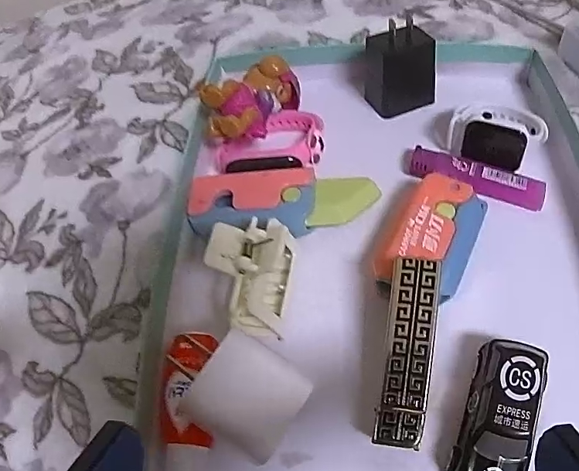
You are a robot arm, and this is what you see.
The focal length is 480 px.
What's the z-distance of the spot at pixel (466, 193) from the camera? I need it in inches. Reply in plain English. About 9.2 inches.
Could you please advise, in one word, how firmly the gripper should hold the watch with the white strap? Gently
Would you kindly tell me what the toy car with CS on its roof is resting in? In the shallow tray
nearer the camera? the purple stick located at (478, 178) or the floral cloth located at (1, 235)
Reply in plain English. The purple stick is the nearer one.
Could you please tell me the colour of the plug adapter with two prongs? The plug adapter is black.
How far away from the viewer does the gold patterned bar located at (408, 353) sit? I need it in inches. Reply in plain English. Looks like 7.3 inches.
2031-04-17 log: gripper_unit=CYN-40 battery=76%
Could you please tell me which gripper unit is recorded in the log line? Unit CYN-40
